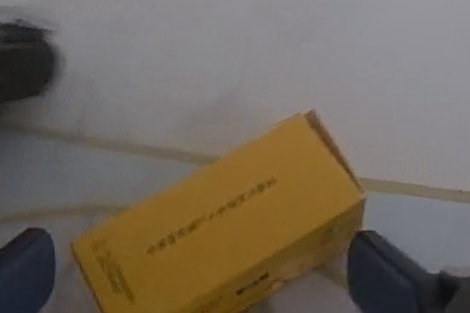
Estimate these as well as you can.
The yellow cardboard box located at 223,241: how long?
72 mm

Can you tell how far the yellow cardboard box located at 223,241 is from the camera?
152 mm

